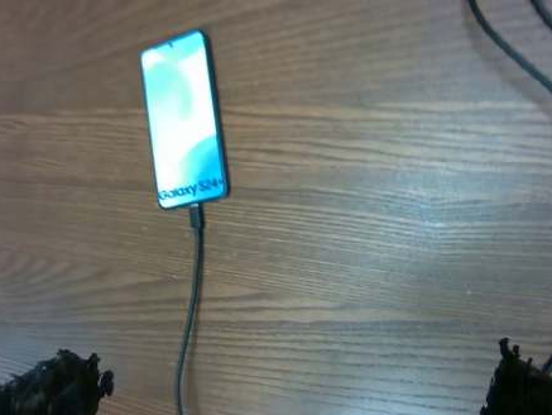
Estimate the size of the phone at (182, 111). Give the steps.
Real size ≈ 15.9 cm
Endpoints: (173, 38), (194, 203)
Size in the image = √((194 − 173)² + (203 − 38)²) = 166 px
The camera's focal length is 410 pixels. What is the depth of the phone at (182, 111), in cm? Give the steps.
Depth = focal length × real size ÷ size in the image = 410 × 15.9 ÷ 166 = 39.3 cm
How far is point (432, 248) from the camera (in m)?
0.314
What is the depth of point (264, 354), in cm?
36.2
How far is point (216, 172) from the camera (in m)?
0.370
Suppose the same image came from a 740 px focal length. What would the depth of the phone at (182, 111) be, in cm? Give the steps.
Depth = focal length × real size ÷ size in the image = 740 × 15.9 ÷ 166 = 70.9 cm
